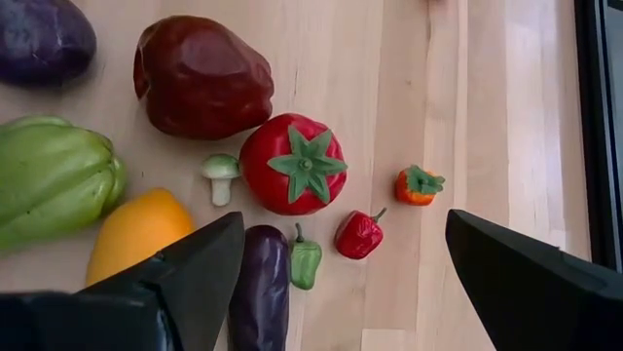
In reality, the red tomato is 6.2 cm wide.
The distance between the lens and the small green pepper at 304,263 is 21.7 cm.
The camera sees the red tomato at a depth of 18.6 cm.
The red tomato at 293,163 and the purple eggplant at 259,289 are 7.8 cm apart.
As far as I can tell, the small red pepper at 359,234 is 23.1 cm from the camera.
